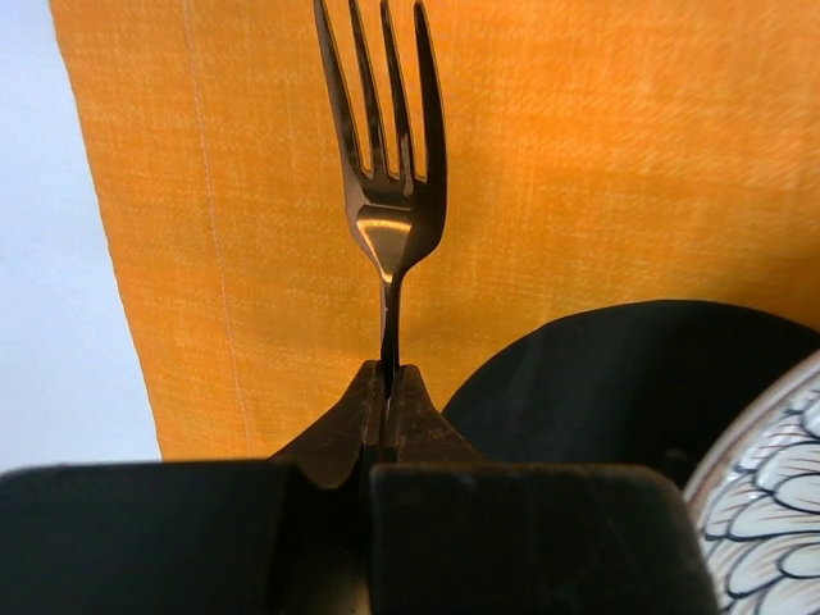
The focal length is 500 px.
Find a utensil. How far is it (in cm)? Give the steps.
Location: (397, 210)
Endpoints: (346, 201), (445, 185)
Size in pixels = √((445 − 346)² + (201 − 185)²) = 100 px
True size ≈ 2.6 cm
Depth = focal length × true size / size in pixels = 500 × 2.6 / 100 = 13.0 cm
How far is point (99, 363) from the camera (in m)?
0.207
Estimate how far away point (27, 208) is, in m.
0.181
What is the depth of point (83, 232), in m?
0.180
